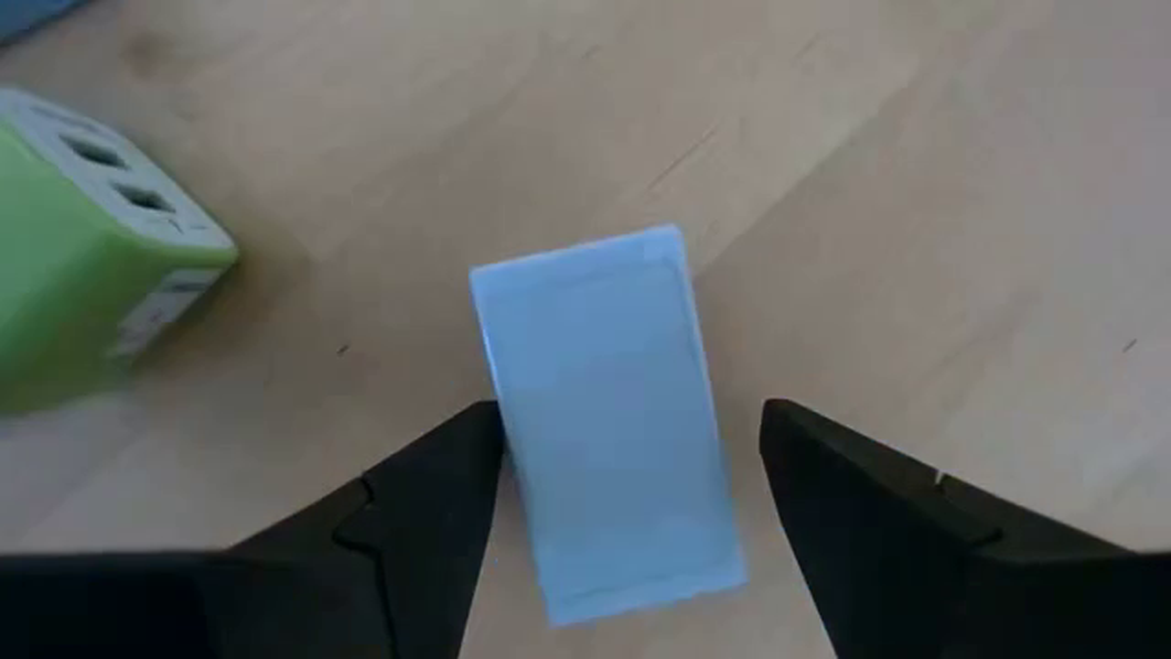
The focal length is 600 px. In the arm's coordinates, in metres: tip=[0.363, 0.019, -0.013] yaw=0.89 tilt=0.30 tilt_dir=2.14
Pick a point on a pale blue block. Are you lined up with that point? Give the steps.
Pale blue block: at (588, 304)
Spot straight below the gripper: (641, 427)
Error right in the image ≈ -0.011 m
Error up in the image ≈ 0.023 m
Image right, in the arm's axes = (cos(yaw), sin(yaw)) = (cos(0.89), sin(0.89)) = (0.629, 0.777)
Image up, in the arm's axes = (-sin(yaw), cos(yaw)) = (-0.777, 0.629)
Move = error right · image right + error up · image up = -0.011 · (0.629, 0.777) + 0.023 · (-0.777, 0.629) = (-0.025, 0.006) m
Target = tip + move = (0.363, 0.019) + (-0.025, 0.006) = (0.338, 0.025) m
Length of the move = √((-0.025)² + 0.006²) = 0.026 m
Lined up (within 0.02 m)? 0.026 ≥ 0.02, so no
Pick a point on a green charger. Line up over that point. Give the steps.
Green charger: at (116, 249)
Spot straight below the gripper: (641, 427)
Error right in the image ≈ -0.071 m
Error up in the image ≈ 0.030 m
Image right, in the arm's axes = (cos(yaw), sin(yaw)) = (cos(0.89), sin(0.89)) = (0.629, 0.777)
Image up, in the arm's axes = (-sin(yaw), cos(yaw)) = (-0.777, 0.629)
Move = error right · image right + error up · image up = -0.071 · (0.629, 0.777) + 0.030 · (-0.777, 0.629) = (-0.068, -0.036) m
Target = tip + move = (0.363, 0.019) + (-0.068, -0.036) = (0.295, -0.017) m
Length of the move = √((-0.068)² + (-0.036)²) = 0.077 m
Lined up before moving (within 0.02 m)? 0.077 ≥ 0.02, so no
